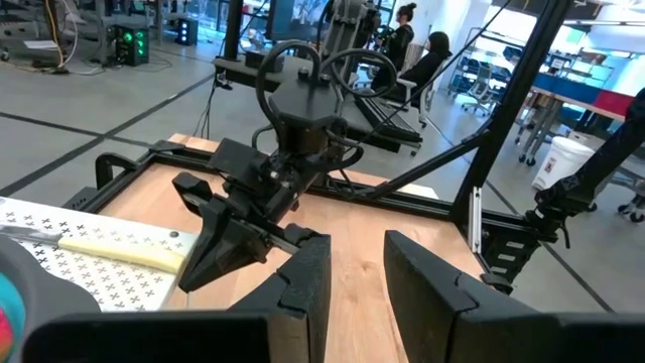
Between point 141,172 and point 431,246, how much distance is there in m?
0.62

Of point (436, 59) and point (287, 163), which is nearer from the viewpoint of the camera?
point (287, 163)

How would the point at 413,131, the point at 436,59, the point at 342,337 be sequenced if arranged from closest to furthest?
1. the point at 342,337
2. the point at 413,131
3. the point at 436,59

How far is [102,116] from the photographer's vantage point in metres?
2.88

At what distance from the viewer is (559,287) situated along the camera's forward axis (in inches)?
82.37

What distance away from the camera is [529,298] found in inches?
75.30

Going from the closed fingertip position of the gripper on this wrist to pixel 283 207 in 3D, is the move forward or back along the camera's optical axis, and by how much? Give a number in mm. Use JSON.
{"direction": "forward", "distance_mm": 222}

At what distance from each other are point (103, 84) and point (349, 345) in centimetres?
424.1

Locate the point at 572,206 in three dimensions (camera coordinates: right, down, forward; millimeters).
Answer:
(595, 51, 774)

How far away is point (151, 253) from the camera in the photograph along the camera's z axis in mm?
308

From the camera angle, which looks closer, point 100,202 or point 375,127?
point 100,202

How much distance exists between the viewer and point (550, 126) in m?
4.29

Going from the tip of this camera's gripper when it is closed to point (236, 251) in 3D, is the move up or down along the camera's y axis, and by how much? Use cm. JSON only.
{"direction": "down", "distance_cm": 4.5}

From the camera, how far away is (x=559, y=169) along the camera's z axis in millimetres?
3398

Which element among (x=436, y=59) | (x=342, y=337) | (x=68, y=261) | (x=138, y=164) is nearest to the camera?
(x=68, y=261)

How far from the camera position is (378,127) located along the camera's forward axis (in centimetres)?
107.9

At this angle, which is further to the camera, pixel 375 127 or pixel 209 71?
pixel 209 71

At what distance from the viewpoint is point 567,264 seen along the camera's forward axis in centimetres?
237.6

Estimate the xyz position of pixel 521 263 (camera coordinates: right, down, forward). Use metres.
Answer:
(0.512, 0.205, 0.844)

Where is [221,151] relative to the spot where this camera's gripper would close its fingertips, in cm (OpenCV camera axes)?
(-10.5, -4.9, 18.8)

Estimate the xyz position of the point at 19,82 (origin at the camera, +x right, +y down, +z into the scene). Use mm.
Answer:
(-2938, -987, 3111)

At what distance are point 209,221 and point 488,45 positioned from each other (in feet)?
18.55

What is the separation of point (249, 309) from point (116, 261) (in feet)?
0.97

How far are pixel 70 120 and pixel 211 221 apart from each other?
3.15 meters

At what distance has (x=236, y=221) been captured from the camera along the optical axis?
306 mm

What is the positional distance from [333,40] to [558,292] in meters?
2.33

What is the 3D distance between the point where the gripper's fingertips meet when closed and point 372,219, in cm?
63.1
